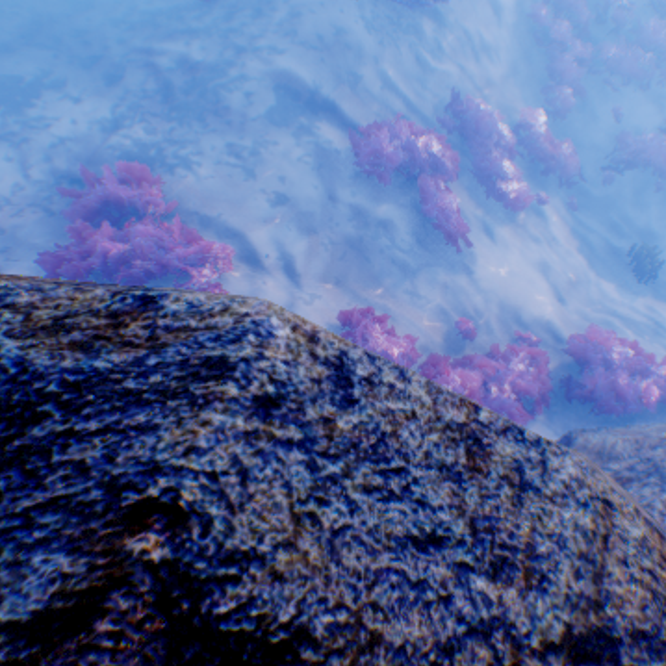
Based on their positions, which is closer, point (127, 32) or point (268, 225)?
point (268, 225)

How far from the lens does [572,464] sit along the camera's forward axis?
6.16 ft

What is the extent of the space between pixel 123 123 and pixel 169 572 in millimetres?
12137

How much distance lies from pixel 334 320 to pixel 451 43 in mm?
8399

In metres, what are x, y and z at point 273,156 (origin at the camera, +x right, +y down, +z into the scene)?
(-1.06, -3.38, 11.20)

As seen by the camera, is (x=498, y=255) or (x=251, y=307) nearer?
(x=251, y=307)

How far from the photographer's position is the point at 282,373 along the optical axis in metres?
1.45

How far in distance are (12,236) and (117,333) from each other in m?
9.95

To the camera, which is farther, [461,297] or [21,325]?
[461,297]

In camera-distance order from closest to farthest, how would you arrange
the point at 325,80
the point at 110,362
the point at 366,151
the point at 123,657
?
the point at 123,657
the point at 110,362
the point at 366,151
the point at 325,80

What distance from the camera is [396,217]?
36.2ft

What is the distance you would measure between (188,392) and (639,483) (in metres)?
4.98

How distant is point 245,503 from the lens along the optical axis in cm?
128

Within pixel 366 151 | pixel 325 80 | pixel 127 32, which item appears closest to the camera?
pixel 366 151

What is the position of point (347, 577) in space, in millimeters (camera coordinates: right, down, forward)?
(42, 518, 1330)

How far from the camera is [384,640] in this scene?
52.0 inches

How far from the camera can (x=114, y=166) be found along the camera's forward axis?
36.7 ft

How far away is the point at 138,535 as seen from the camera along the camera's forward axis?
3.87 feet

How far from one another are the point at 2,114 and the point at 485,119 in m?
9.75

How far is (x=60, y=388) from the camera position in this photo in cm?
136

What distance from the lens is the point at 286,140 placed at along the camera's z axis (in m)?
11.4

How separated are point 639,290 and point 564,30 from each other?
744 cm

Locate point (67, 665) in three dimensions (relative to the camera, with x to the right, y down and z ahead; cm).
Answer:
(-42, 53, 106)
